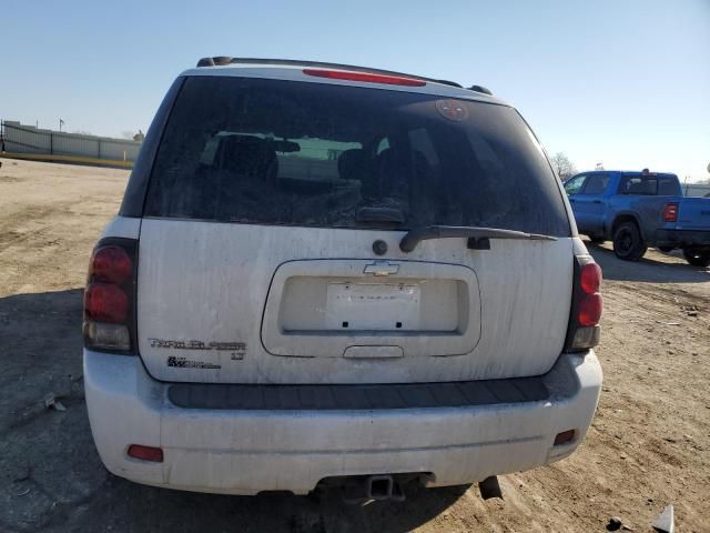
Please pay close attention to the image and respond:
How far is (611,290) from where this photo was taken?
8.75 metres

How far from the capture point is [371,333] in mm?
2162

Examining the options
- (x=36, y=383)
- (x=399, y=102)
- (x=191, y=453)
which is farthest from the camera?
(x=36, y=383)

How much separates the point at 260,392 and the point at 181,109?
3.83 ft

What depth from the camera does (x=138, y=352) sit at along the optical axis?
80.5 inches

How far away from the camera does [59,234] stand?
901 cm

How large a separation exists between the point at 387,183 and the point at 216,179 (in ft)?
2.22

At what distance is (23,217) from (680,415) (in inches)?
431

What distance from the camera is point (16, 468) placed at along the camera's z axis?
2.84 metres

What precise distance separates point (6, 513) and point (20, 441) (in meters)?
0.66

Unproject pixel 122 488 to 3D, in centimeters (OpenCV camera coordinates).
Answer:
(-118, 112, 278)

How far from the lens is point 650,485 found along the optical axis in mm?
3188

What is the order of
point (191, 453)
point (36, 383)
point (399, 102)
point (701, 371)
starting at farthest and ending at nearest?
1. point (701, 371)
2. point (36, 383)
3. point (399, 102)
4. point (191, 453)

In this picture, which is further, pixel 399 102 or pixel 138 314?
pixel 399 102

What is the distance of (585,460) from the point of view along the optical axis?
3.41 meters

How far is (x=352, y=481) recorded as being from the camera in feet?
6.95

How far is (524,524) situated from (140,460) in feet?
6.10

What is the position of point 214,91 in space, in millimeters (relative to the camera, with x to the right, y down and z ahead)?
(-579, -721, 2266)

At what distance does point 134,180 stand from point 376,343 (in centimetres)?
113

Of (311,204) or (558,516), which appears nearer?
(311,204)

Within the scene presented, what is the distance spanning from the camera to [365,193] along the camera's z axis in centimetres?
220

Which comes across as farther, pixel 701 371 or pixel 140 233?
pixel 701 371

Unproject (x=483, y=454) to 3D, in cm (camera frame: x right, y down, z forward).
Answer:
(51, 74, 217)
